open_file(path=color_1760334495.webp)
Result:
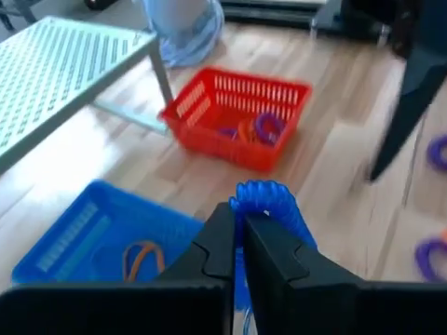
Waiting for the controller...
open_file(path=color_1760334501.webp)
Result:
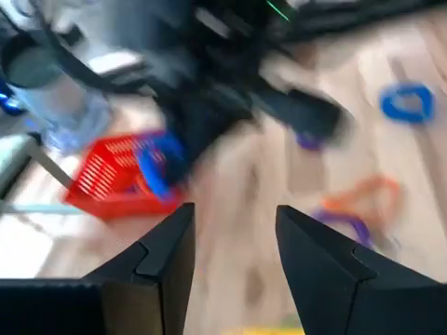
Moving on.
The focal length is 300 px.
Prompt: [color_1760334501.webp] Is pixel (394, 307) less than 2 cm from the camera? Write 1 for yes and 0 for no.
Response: 0

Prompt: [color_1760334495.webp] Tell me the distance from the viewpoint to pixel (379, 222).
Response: 29.2 cm.

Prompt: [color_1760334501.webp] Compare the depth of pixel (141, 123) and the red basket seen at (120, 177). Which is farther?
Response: It's pixel (141, 123).

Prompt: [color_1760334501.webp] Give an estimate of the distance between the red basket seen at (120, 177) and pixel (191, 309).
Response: Looks like 23.9 cm.

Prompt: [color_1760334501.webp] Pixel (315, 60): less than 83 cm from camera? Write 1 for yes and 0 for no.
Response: 1

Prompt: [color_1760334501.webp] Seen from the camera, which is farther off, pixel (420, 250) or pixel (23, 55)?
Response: pixel (23, 55)

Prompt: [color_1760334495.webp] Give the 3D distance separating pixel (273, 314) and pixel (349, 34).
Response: Around 53.1 cm.

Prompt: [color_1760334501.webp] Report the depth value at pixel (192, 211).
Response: It's roughly 9.8 cm from the lens.

